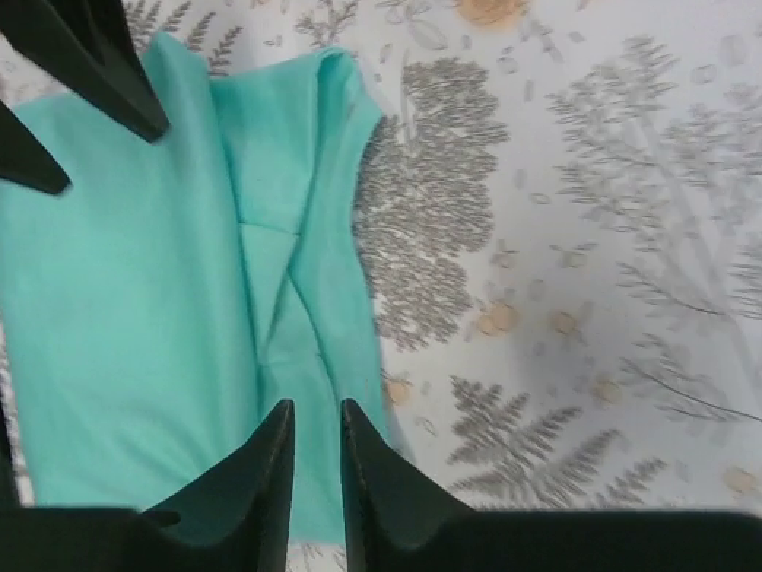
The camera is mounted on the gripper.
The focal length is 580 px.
Question: Sideways, where's the shirt @ (145, 273) compared to the fingertips? (Unit: mm) A rough figure will do.
Answer: Left 90 millimetres.

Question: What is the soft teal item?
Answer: A folded piece of fabric

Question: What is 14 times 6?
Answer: 84

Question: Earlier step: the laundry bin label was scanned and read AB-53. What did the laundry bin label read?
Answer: AB-53

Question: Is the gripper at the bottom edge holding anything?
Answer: No, its black jaws are open and do not appear to be gripping anything.

Question: Would moving the gripper 59 millimetres in its pointing direction leave it still before the shirt @ (145, 273)?
Answer: Yes.

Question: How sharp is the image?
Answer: The image is rather soft and slightly blurry.

